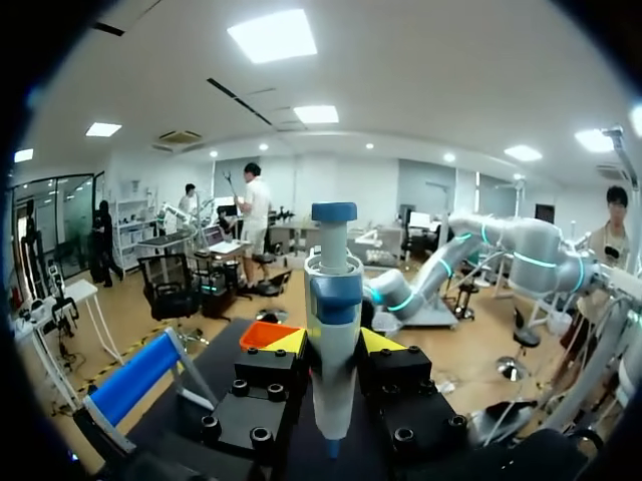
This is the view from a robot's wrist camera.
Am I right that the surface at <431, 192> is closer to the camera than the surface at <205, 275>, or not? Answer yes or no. No
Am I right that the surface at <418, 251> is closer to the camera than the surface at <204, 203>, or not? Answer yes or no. No
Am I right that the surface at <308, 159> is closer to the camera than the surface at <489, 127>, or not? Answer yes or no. No
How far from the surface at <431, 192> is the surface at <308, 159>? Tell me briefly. That's roughly 3.29 m.
